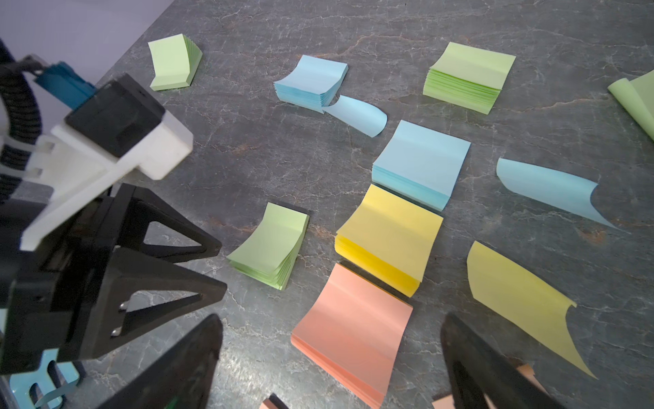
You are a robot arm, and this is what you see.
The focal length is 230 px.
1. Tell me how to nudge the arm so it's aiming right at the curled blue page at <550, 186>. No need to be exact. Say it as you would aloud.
twenty centimetres right, then zero centimetres up
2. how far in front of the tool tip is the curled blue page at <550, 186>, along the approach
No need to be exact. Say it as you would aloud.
thirteen centimetres
